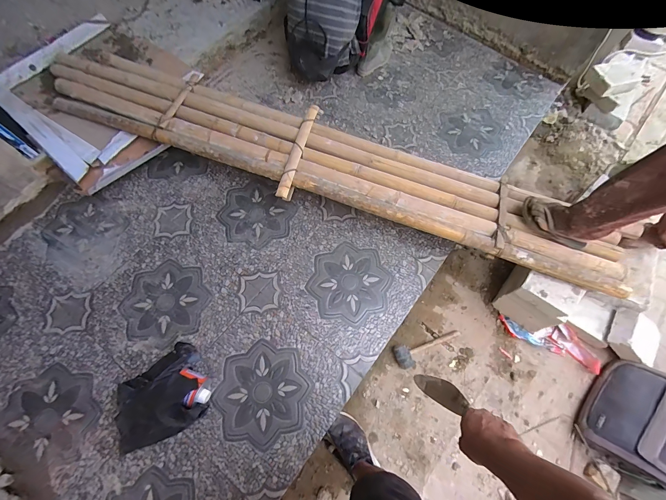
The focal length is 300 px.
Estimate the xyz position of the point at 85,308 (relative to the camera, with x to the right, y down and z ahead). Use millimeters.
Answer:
(-933, 222, 1136)

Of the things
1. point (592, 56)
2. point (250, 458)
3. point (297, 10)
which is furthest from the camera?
point (592, 56)

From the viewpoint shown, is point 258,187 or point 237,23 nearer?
point 258,187

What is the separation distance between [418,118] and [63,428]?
1.873 meters

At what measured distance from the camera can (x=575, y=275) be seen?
103.4cm

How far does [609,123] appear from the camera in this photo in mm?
1679

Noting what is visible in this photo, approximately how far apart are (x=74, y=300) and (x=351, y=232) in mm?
1100

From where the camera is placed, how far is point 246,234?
4.099ft

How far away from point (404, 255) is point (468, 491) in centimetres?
88.0

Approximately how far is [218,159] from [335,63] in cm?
69.5

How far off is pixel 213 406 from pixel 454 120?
160.6cm

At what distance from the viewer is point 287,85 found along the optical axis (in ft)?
5.004

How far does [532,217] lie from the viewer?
1.048m

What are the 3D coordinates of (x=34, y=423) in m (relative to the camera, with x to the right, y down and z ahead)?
(-0.993, 0.577, 1.002)

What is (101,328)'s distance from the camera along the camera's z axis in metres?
1.109

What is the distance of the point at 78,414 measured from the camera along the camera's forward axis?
3.325 ft

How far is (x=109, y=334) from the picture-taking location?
3.617 feet

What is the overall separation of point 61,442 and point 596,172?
2.567 m

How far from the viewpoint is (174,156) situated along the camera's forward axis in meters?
1.355

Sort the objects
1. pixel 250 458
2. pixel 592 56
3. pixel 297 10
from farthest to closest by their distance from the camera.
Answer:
pixel 592 56
pixel 297 10
pixel 250 458

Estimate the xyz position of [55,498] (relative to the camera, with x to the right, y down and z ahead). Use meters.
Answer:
(-0.846, 0.756, 0.918)

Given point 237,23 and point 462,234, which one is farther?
point 237,23

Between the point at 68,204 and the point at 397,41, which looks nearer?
the point at 68,204
